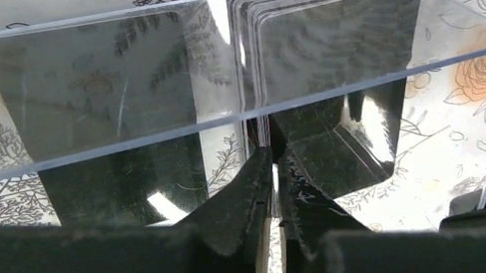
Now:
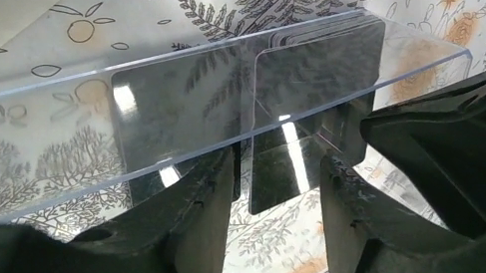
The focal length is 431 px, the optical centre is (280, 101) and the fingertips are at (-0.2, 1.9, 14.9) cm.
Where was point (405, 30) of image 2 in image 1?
[460, 6]
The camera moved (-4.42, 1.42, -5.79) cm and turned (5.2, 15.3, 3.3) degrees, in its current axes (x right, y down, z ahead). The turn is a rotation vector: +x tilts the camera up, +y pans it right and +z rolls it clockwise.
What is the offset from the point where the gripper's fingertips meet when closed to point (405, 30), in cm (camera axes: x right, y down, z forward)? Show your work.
Same point in image 1: (460, 6)
Lens distortion: small
Corrected for the turn = (460, 6) rotated by (-5.2, -15.3, -3.3) degrees = (330, 45)
Shift in x = 330 - 405 = -75 px
Pixels from centre = 330 - 280 = 50 px
Depth = (focal length * move right - pixels from centre * move ahead) / shift = (431 * (-4.42) - 50 * (-5.79)) / (-75) = (-1905.02 - (-289.5)) / (-75) = -1615.52 / (-75) = 21.5 cm
Right of the camera = (x - centre x) * depth / focal length = (405 - 280) * 21.5 / 431 = 6.2 cm
Down from the camera = (y - centre y) * depth / focal length = (30 - 101) * 21.5 / 431 = -3.5 cm
Offset = (right, down, depth) - fingertips = (6.2, -3.5, 21.5) - (-0.2, 1.9, 14.9) = (6.4, -5.4, 6.6) cm
Is that point where the fingertips would close? no
